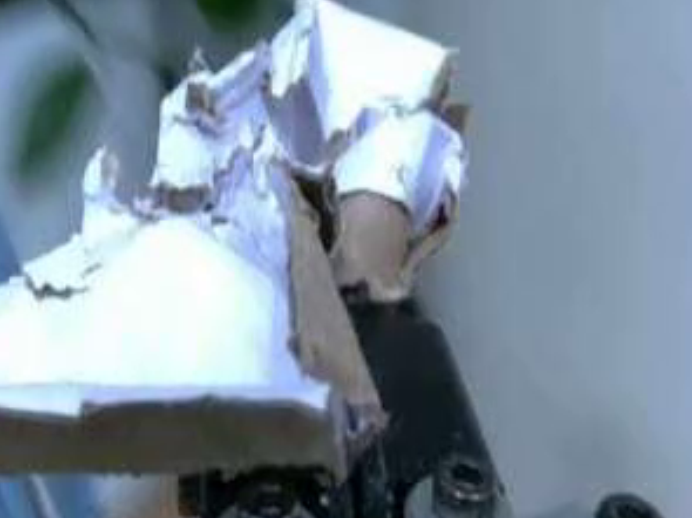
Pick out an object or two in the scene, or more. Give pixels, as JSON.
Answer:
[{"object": "torn cardboard-backed paper wad", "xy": [186, 298]}]

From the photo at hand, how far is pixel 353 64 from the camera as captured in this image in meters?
0.15

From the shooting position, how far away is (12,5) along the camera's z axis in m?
0.72

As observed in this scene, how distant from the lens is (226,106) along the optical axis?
14.1cm

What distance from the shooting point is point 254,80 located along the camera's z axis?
0.14 metres

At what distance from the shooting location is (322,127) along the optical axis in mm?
143

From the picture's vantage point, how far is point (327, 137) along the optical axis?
5.61 inches

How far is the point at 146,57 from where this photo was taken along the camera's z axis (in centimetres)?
69.1

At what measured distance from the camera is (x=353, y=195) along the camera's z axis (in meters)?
0.14
